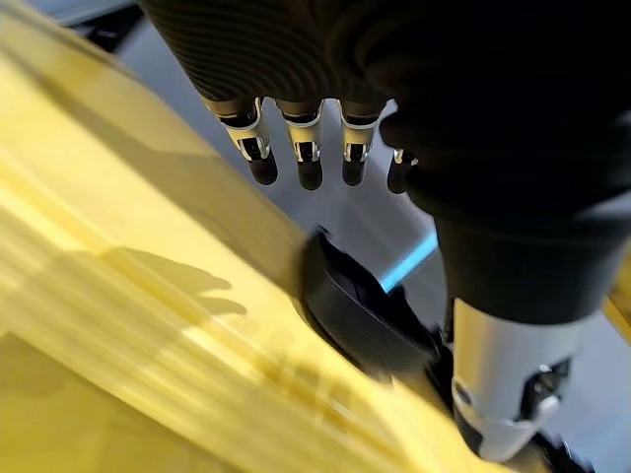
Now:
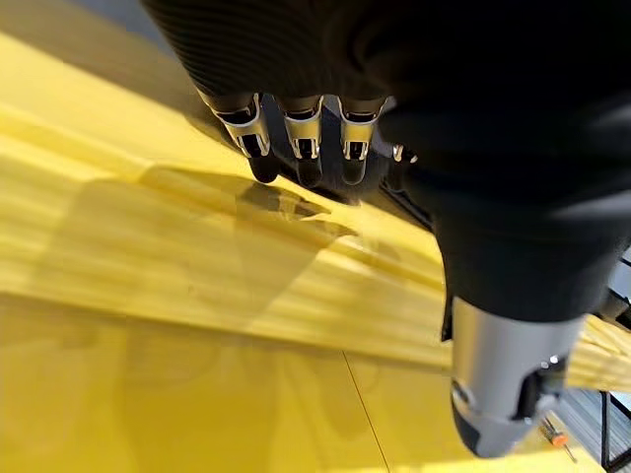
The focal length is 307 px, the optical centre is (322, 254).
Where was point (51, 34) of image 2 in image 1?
[193, 197]
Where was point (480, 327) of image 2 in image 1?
on the gripper
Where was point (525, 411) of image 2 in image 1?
on the gripper
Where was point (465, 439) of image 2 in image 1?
on the gripper
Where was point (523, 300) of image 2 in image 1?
on the gripper
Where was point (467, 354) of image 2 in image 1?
on the gripper
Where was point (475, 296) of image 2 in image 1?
on the gripper
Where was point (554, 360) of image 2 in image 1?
on the gripper
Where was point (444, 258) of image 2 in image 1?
on the gripper
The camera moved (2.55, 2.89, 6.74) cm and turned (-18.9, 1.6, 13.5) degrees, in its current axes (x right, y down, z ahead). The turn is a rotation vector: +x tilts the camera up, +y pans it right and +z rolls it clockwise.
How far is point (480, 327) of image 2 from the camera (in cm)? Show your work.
In image 1: it moves with the camera, so can't triangulate
Depth ≈ 6.9 cm
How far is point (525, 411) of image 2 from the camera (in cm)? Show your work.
In image 1: it moves with the camera, so can't triangulate
Depth ≈ 7.2 cm
